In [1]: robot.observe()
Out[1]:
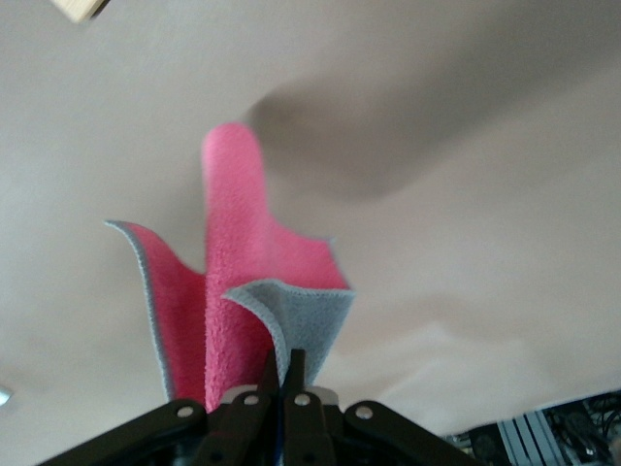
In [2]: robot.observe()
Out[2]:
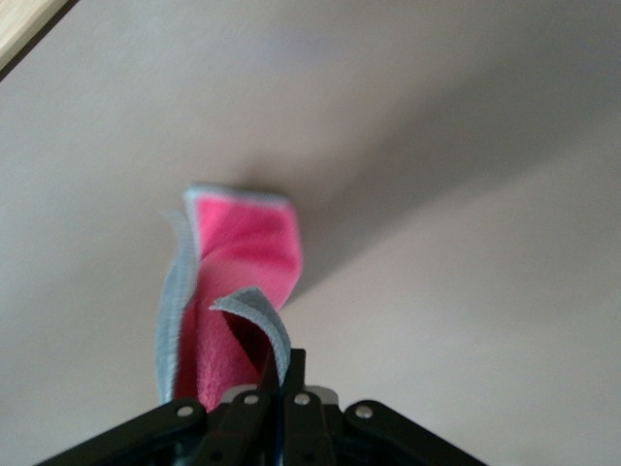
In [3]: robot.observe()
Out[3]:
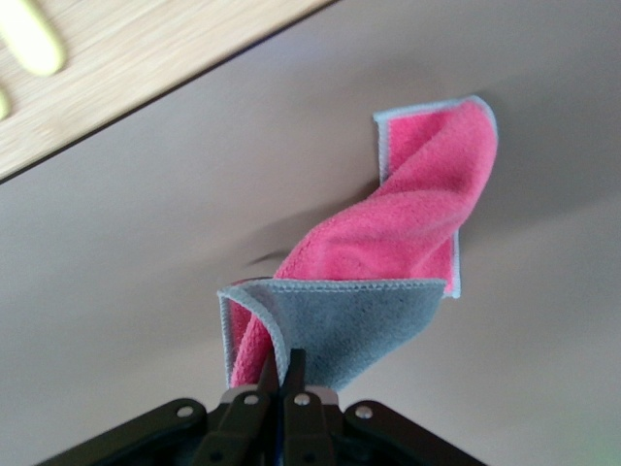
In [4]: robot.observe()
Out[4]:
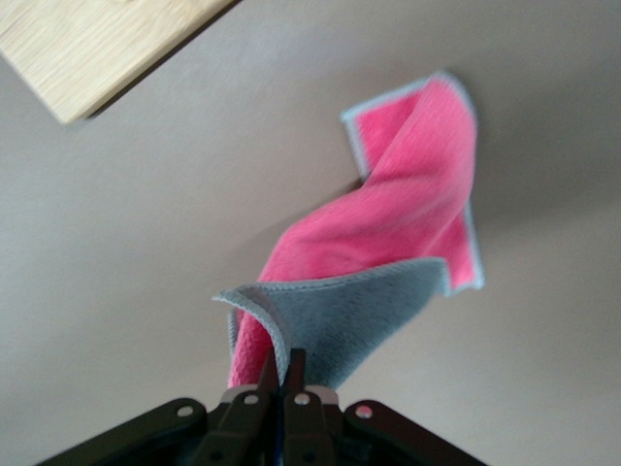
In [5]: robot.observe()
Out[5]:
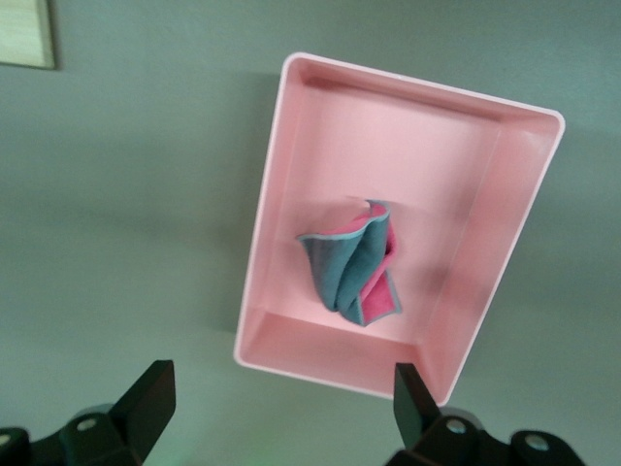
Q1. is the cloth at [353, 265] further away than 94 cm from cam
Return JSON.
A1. {"estimate": false}

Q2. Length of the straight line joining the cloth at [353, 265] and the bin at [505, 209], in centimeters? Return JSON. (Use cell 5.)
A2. {"estimate_cm": 16.3}

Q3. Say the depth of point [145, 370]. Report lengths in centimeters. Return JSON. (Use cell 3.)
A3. {"estimate_cm": 32.0}

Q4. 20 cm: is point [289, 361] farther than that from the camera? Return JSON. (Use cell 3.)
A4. {"estimate": false}

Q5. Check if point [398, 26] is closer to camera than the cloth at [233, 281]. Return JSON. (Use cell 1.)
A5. {"estimate": false}

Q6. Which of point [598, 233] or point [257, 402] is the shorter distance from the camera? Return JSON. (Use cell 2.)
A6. {"estimate": "point [257, 402]"}

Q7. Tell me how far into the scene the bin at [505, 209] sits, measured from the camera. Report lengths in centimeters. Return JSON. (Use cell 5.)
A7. {"estimate_cm": 37.4}

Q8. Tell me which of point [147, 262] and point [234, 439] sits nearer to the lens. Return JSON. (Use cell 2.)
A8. {"estimate": "point [234, 439]"}

